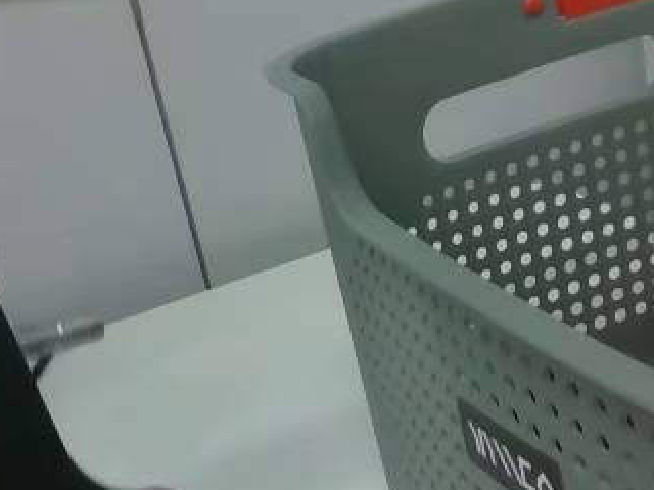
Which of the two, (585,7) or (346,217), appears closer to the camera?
(346,217)

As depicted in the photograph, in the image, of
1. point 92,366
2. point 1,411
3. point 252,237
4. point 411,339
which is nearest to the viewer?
point 1,411

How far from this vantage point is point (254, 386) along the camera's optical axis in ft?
2.092

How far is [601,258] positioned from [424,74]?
122 mm

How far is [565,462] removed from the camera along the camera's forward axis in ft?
1.021

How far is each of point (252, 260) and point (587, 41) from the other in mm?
375

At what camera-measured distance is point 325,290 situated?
2.412ft

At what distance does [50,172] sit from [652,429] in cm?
57.4

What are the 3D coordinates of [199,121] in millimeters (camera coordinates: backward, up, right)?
(-804, 80, -83)

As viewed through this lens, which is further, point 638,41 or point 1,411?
point 638,41

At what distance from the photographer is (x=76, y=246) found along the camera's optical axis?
800 mm

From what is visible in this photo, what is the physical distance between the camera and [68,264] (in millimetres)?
802

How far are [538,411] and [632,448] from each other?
3.9 centimetres

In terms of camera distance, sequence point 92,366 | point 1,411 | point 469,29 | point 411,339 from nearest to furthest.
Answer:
1. point 1,411
2. point 411,339
3. point 469,29
4. point 92,366

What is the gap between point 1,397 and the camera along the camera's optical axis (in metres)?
0.289

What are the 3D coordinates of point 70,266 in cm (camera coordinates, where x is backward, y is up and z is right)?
(-80.3, -1.4, -16.7)

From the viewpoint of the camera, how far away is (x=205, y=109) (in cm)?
80.2

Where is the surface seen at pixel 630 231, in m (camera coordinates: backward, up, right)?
(-0.547, 0.005, 0.132)

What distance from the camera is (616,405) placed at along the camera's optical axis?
0.277m

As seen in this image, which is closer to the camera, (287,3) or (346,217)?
(346,217)

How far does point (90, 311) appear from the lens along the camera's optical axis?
2.672 feet

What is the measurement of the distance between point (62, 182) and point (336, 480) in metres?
0.333

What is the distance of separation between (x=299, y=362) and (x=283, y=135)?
219 millimetres
